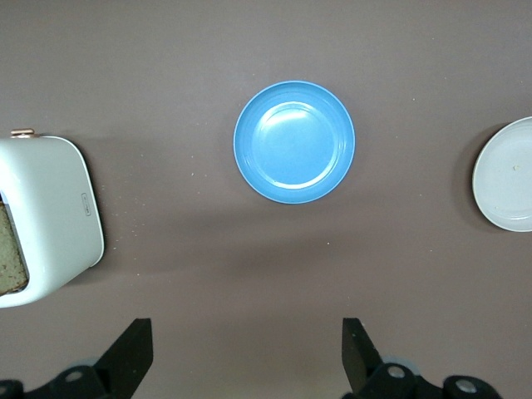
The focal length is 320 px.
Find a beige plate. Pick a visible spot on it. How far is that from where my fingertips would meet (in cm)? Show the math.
Where the fingertips would meet: pixel (248, 324), depth ≈ 16.4 cm
Beige plate: pixel (507, 174), depth ≈ 55.5 cm
Forward = object depth - fingertip depth = 55.5 - 16.4 = 39.1 cm
Right of the fingertips ≈ 42.6 cm
Down from the fingertips ≈ -11.1 cm
Total distance = sqrt(forward^2 + right^2 + down^2) = sqrt(39.1^2 + 42.6^2 + (-11.1)^2) = 58.9 cm
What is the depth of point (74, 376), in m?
0.102
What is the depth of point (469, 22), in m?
0.512
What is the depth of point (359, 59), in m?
0.521
